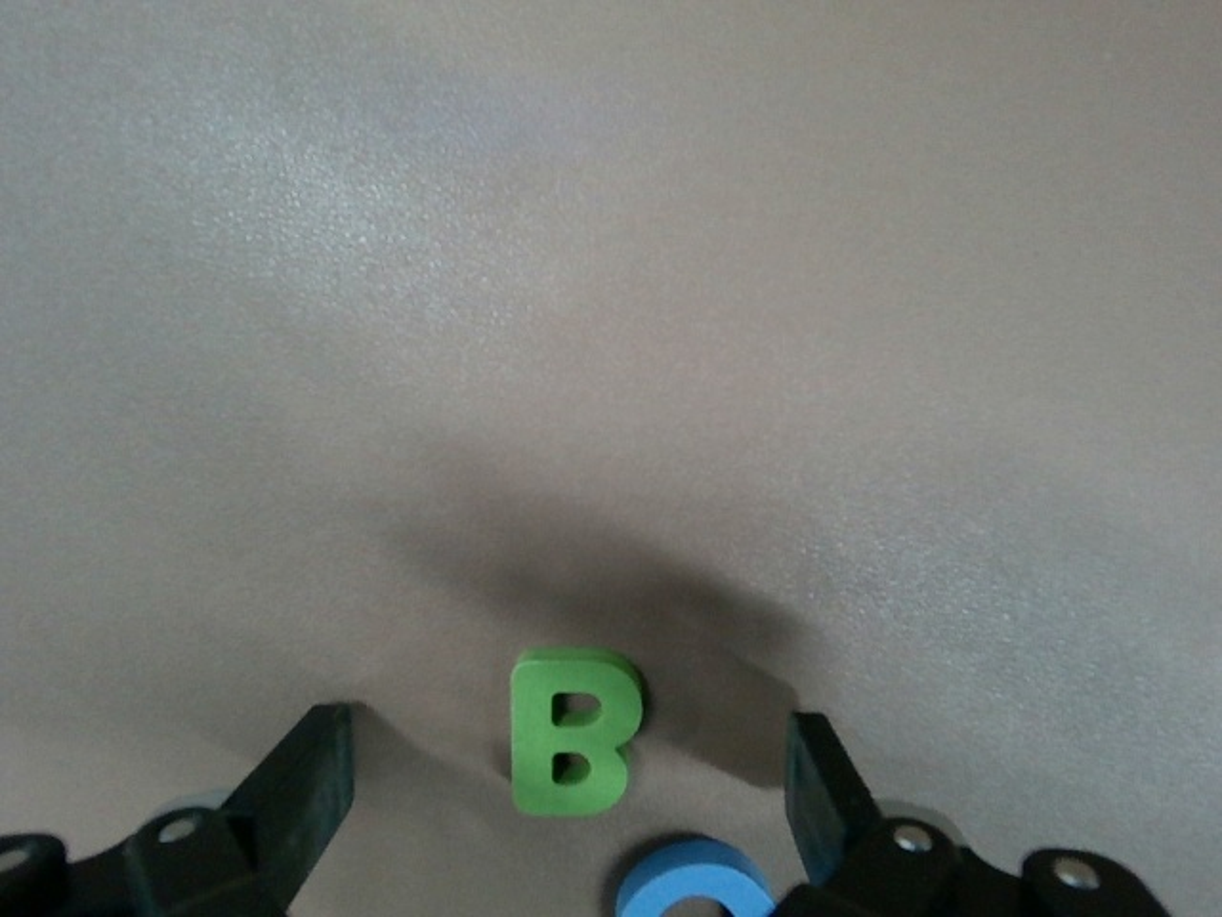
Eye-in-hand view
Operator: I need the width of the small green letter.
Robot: It measures about 0.023 m.
